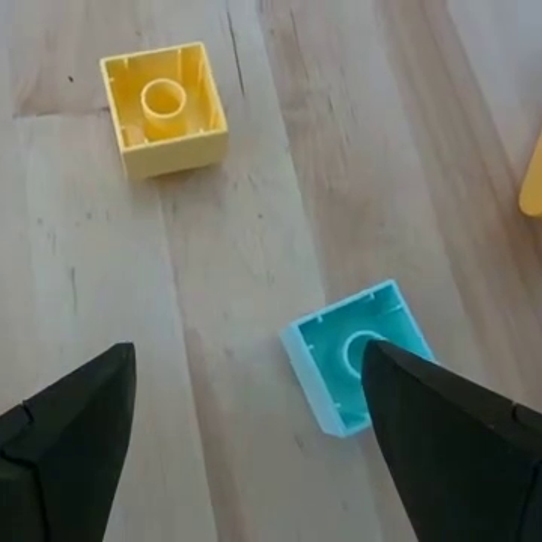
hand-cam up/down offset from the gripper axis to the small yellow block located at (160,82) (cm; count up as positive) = +6.0
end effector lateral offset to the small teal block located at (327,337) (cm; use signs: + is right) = +2.1
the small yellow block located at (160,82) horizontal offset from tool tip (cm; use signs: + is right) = -2.5
